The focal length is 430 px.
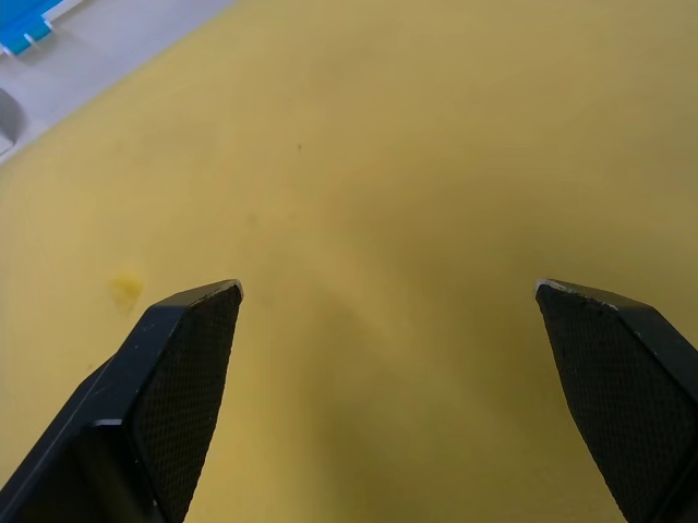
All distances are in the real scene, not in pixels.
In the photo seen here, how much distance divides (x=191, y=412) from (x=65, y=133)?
276mm

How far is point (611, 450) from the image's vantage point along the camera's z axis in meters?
0.072

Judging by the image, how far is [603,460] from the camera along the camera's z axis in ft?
0.242

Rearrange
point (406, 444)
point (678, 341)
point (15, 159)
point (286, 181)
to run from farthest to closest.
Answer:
1. point (15, 159)
2. point (286, 181)
3. point (406, 444)
4. point (678, 341)

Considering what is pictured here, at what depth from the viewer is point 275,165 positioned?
0.187 meters

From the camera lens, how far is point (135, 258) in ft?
0.604

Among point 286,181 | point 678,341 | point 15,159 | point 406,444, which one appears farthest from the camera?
point 15,159

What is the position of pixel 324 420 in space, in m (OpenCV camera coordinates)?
(-0.006, 0.044, 0.111)

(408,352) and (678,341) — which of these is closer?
(678,341)

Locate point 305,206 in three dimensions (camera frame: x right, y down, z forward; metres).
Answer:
(-0.017, -0.018, 0.167)

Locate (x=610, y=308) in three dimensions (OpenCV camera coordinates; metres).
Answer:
(0.046, 0.010, 0.074)

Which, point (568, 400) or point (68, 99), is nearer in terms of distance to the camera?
point (568, 400)

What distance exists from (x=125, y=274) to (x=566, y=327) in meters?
0.168

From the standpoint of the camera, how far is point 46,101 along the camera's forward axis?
27.9 cm

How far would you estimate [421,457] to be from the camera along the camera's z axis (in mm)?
97

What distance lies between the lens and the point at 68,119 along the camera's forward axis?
28.2 cm

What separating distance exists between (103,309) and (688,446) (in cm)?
18.7

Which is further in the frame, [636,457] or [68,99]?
[68,99]

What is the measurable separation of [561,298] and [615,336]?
1.9 cm

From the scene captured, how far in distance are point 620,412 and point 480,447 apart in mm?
30

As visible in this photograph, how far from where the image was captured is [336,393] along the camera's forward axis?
0.381ft

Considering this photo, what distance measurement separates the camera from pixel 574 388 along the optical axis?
0.083 metres
